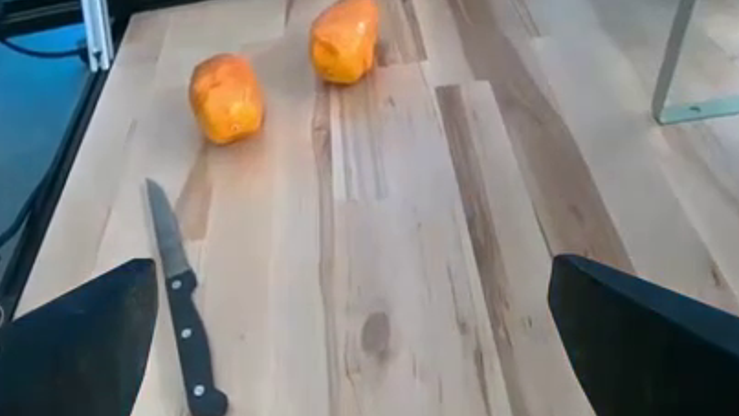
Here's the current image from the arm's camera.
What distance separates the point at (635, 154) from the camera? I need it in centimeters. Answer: roughly 42.3 centimeters
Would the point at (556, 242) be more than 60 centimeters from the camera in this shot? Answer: no
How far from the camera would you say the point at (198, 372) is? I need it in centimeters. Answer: roughly 33.8 centimeters
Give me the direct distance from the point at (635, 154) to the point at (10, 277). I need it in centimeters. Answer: roughly 45.2 centimeters
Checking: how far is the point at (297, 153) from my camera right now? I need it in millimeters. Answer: roughly 466 millimeters
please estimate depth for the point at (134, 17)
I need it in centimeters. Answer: roughly 65.6 centimeters
